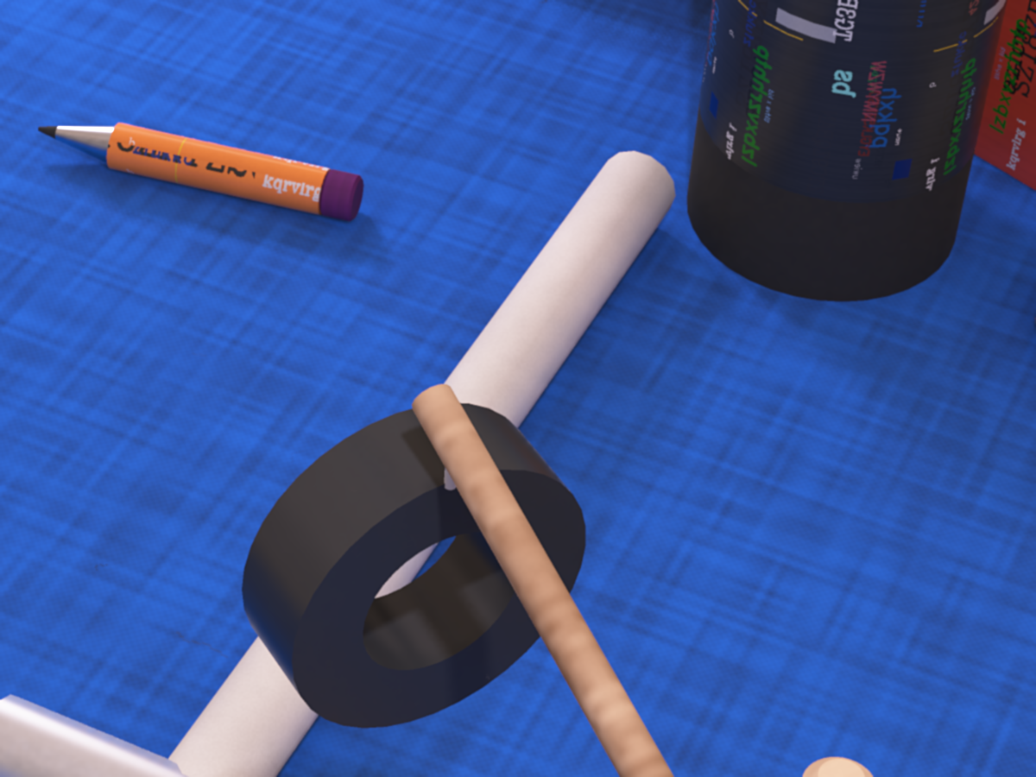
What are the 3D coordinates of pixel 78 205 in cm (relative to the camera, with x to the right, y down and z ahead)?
(-13.9, -5.8, 92.3)

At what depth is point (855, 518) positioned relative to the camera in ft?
2.762

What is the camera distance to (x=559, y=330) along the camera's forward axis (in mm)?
863

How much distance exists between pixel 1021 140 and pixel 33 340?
32.8 centimetres

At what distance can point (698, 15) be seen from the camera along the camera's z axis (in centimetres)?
102.2

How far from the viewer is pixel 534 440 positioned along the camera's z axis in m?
0.857

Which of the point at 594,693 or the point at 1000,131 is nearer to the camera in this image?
the point at 594,693

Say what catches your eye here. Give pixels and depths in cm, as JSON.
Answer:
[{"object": "marker", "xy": [217, 167], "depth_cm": 92.2}]

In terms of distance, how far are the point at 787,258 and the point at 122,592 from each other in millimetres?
239

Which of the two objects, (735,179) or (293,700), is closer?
(293,700)

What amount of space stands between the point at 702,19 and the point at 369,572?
1.815 ft

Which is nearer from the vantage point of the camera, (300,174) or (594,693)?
(594,693)

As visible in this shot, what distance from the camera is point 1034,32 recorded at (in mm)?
928

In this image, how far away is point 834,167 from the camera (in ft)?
2.876

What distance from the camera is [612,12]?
102.0 cm

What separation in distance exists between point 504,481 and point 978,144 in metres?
0.519

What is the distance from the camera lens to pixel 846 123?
86.5cm

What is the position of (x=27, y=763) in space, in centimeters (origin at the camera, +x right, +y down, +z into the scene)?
(-12.2, 9.4, 72.6)
